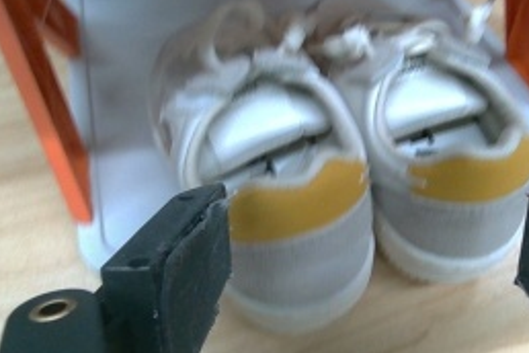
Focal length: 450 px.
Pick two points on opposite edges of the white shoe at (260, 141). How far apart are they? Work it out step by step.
Physical size ≈ 12.5 cm
Edge pixels: (205, 21), (339, 314)
Size in pixels = √((339 − 205)² + (314 − 21)²) = 322 px
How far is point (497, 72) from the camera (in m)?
0.254
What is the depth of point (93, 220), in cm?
19.1
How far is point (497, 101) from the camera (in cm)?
16.7
